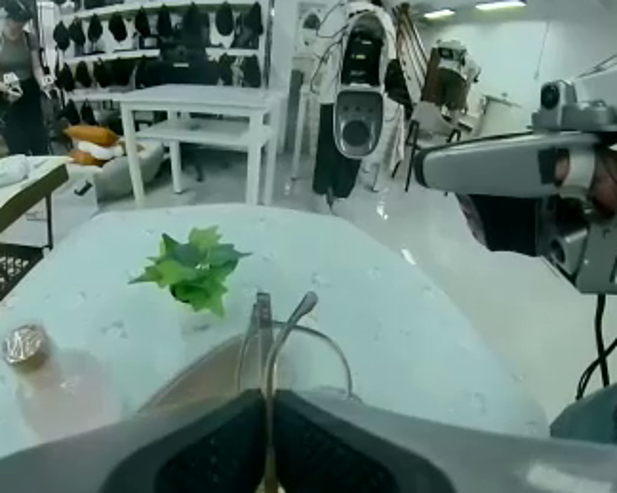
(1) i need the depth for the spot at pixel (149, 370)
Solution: 22.5 cm.
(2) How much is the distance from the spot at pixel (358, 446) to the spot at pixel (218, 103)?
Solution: Looks like 130.1 cm.
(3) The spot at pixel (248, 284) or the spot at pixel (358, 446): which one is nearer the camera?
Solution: I'd say the spot at pixel (358, 446).
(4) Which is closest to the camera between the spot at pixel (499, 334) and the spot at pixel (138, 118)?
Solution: The spot at pixel (499, 334), by the look of it.
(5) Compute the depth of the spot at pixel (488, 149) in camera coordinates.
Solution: The spot at pixel (488, 149) sits about 14.0 cm away.
